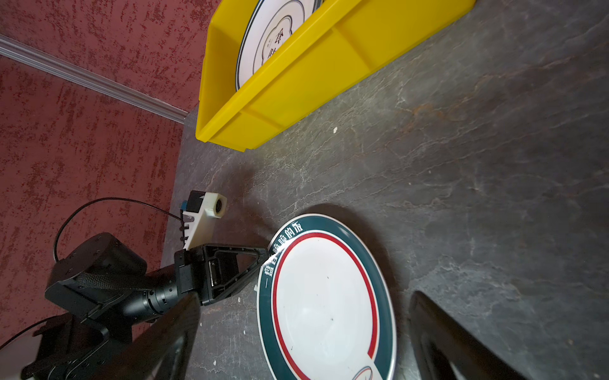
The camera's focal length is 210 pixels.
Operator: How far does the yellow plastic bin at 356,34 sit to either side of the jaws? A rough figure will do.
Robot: 2 in right
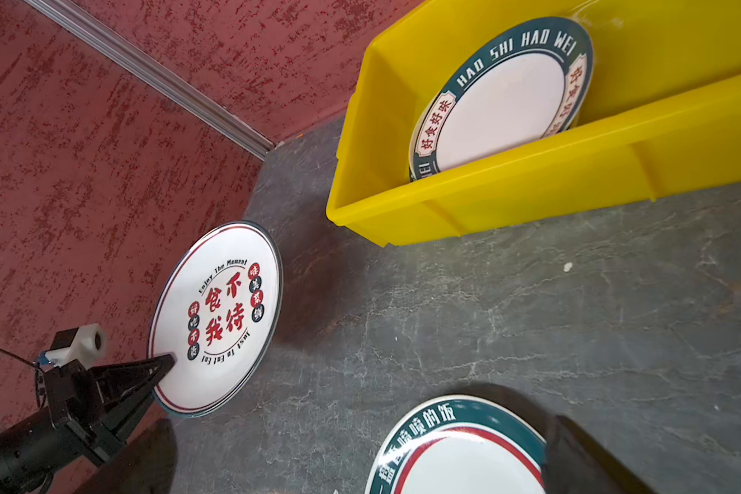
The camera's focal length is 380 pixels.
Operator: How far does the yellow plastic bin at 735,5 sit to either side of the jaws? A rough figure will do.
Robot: 11 in right
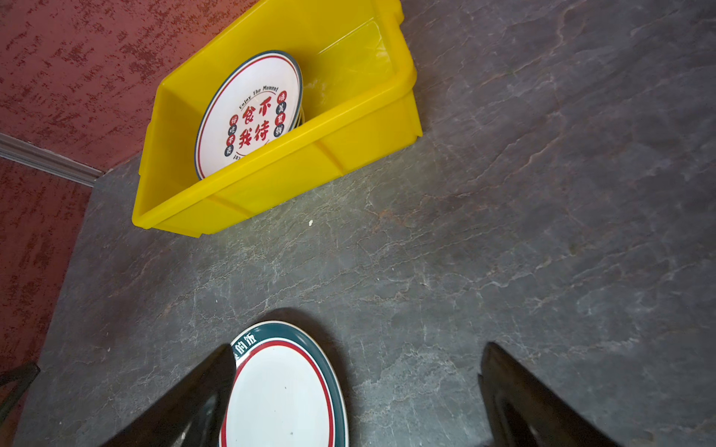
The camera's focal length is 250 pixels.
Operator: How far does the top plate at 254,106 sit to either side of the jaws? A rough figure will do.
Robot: 6 in left
